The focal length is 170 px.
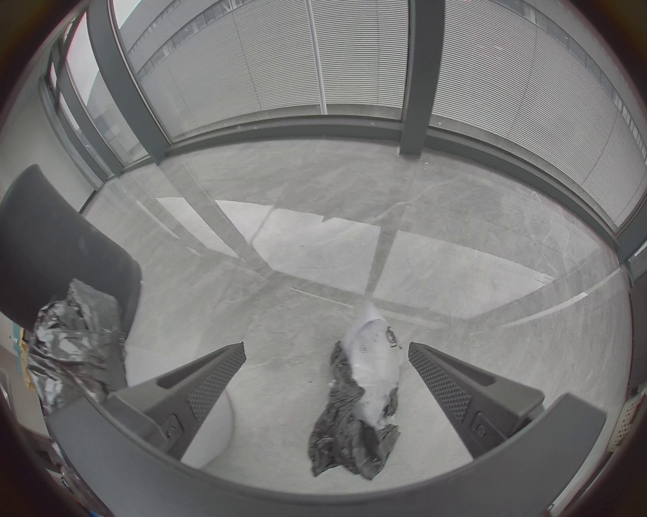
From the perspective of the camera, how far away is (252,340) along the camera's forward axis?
25.3cm

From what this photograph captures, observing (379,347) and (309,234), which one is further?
(309,234)

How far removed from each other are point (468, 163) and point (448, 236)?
1.173 ft

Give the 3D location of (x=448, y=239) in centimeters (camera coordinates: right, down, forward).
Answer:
(24.5, -3.9, 29.1)

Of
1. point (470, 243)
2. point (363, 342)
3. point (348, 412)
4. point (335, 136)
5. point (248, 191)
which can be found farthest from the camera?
point (335, 136)

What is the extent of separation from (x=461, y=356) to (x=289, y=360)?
0.259 m

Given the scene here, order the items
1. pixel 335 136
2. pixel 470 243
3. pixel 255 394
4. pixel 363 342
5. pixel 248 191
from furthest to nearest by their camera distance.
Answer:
pixel 335 136, pixel 248 191, pixel 470 243, pixel 255 394, pixel 363 342

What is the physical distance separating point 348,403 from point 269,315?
0.592 ft

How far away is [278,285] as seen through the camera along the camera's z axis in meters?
0.295

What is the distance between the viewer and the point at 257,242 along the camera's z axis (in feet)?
1.142

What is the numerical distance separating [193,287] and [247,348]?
0.614ft

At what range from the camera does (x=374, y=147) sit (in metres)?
0.479

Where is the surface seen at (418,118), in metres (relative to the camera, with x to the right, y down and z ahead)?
(0.253, -0.365, 0.339)

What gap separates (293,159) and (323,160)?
0.099 meters

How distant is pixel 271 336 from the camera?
0.832 ft

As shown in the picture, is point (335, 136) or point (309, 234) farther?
point (335, 136)

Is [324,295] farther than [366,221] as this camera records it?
No

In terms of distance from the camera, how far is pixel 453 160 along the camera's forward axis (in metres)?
0.414

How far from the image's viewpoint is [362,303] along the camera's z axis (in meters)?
0.260

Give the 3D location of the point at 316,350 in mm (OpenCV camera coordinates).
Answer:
(-8, 133, 235)

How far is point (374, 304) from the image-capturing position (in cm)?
25.7

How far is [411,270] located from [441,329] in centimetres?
10.7

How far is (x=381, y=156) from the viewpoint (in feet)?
1.475
